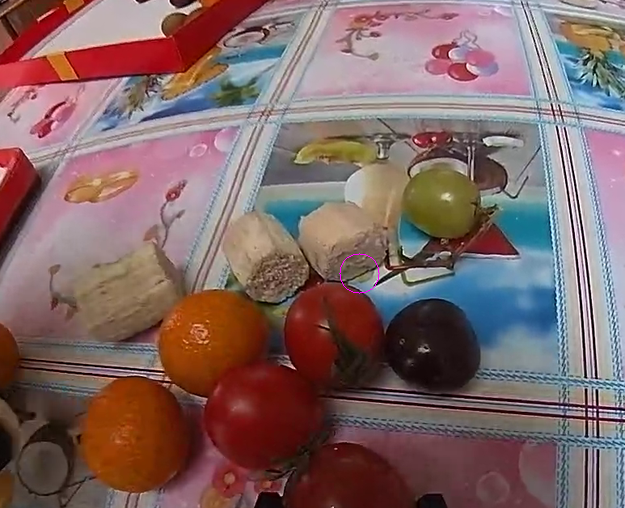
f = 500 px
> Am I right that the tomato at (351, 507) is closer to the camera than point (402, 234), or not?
Yep.
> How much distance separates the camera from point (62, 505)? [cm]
Roughly 14.8 cm.
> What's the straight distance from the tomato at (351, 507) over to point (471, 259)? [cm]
Roughly 10.7 cm.
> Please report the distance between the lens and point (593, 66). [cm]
Roughly 24.3 cm.
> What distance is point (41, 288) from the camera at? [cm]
Roughly 22.3 cm.
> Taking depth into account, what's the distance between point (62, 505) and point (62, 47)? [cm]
Roughly 44.6 cm.
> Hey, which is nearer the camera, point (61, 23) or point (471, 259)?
Point (471, 259).
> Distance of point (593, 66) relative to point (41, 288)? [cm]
Roughly 31.8 cm.
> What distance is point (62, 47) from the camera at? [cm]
Roughly 43.1 cm.
